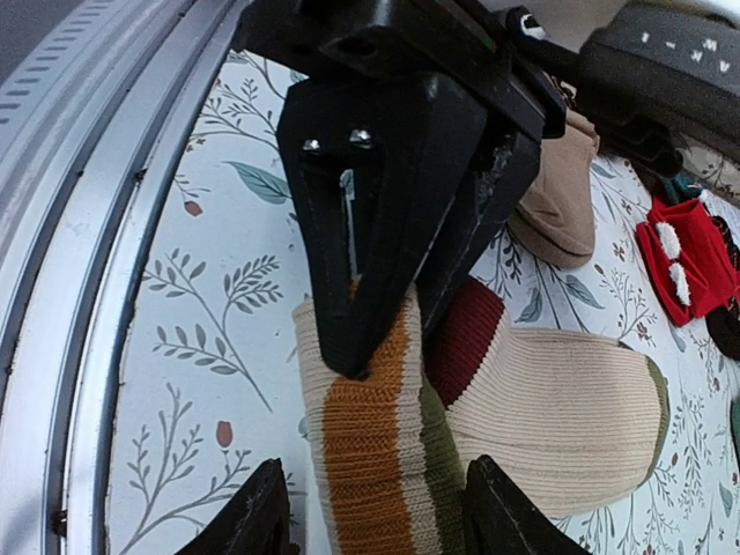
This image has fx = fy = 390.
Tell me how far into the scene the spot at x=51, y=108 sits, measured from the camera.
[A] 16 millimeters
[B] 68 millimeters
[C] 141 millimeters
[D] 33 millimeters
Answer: C
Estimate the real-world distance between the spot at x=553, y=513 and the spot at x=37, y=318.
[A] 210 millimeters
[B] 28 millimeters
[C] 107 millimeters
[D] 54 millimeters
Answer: A
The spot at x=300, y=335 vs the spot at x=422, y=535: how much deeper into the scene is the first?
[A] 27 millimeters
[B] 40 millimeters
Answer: B
